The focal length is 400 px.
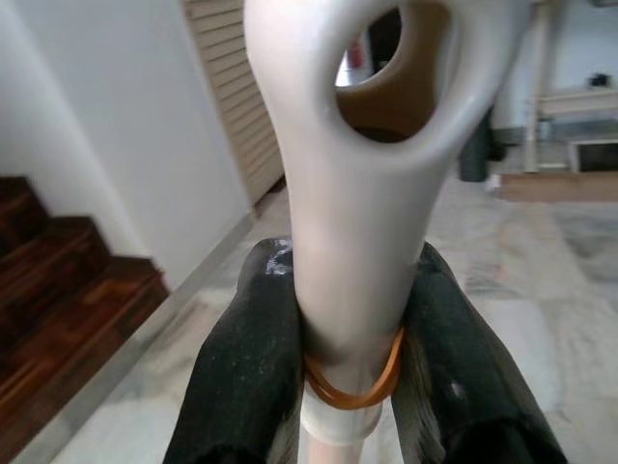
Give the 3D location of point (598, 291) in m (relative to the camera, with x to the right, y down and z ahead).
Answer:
(0.734, 0.159, 1.010)

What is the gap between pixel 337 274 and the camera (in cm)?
6.1

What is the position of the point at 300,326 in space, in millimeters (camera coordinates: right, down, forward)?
(-2, 17, 70)

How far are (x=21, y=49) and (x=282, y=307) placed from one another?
1161 mm

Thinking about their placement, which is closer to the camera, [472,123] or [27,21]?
[472,123]

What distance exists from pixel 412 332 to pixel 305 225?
26 mm

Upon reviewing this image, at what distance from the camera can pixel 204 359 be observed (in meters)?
0.062

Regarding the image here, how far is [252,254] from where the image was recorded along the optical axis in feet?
0.282

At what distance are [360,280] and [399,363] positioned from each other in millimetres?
22

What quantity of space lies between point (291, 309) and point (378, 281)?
0.017m

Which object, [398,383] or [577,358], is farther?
[577,358]

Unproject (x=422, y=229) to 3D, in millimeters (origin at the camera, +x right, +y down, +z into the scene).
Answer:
(17, 0, 60)

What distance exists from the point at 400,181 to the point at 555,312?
3.708 feet

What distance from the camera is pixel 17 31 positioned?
880 mm

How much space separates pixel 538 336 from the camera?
95.0 cm

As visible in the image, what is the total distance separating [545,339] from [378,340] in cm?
105.9

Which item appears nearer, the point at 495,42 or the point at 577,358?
the point at 495,42

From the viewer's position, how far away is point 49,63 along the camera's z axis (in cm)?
93.0

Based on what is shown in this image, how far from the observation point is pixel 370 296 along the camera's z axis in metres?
0.062

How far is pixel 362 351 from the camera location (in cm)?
7.0

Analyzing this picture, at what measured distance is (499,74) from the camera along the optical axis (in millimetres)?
59
